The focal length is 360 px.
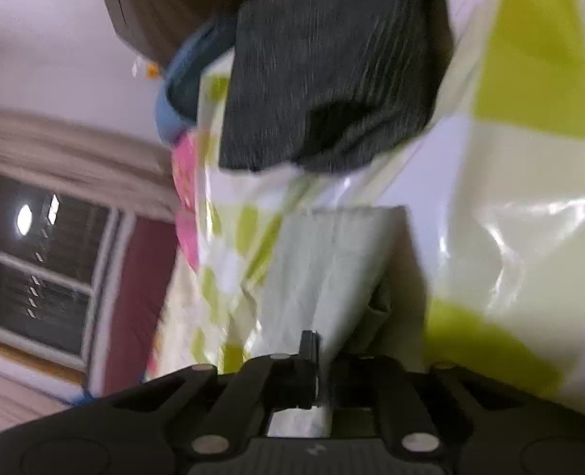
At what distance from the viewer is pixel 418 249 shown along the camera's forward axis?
12.0 cm

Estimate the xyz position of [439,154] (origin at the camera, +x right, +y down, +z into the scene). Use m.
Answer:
(0.052, -0.030, 0.117)

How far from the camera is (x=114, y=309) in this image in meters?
2.18

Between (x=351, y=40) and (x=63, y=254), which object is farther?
(x=63, y=254)

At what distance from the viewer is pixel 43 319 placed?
229.3cm

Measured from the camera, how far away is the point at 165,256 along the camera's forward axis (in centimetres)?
214.4

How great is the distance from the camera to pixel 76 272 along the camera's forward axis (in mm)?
2298

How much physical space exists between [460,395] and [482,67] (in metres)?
0.10

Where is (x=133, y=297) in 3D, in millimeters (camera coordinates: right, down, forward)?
(-1045, 379, 2151)

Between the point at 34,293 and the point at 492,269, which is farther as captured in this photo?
the point at 34,293

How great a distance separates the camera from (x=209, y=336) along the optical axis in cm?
51.8

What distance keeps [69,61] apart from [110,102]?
467 mm

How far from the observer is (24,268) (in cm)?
215.4

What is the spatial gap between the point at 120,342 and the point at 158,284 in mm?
526

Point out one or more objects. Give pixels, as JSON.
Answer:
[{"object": "dark grey folded garment", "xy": [334, 67]}]

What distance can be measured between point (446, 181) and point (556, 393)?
0.08 m

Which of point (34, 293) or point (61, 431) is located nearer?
point (61, 431)

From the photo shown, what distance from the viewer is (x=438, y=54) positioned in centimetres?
14.6
